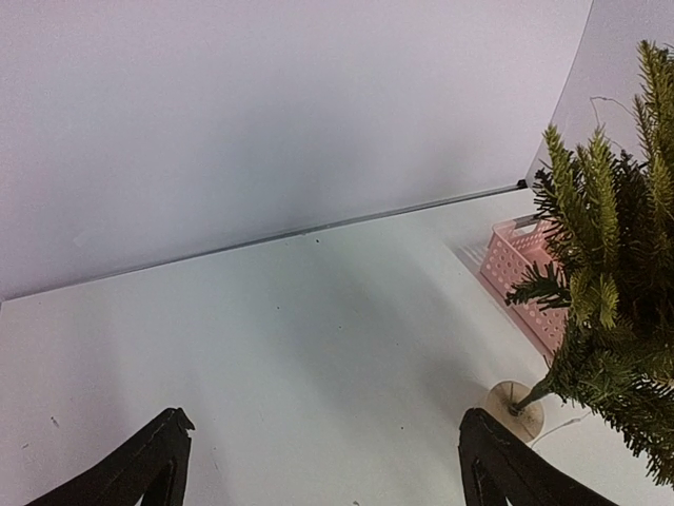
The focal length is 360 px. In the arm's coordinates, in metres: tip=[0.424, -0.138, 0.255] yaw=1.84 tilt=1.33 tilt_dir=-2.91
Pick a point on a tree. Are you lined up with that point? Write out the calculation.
Tree: at (607, 202)
Spot straight below the gripper: below the image
Offset right in the image ≈ 0.115 m
Offset up in the image ≈ 0.069 m
Image right, in the arm's axes = (cos(yaw), sin(yaw)) = (cos(1.84), sin(1.84)) = (-0.266, 0.964)
Image up, in the arm's axes = (-sin(yaw), cos(yaw)) = (-0.964, -0.266)
Move = offset right × image right + offset up × image up = 0.115 × (-0.266, 0.964) + 0.069 × (-0.964, -0.266) = (-0.097, 0.093) m
New position = tip + move = (0.424, -0.138) + (-0.097, 0.093) = (0.327, -0.045) m
Distance to move = √((-0.097)² + 0.093²) = 0.134 m
Lined up (within 0.02 m)? 0.134 ≥ 0.02, so no
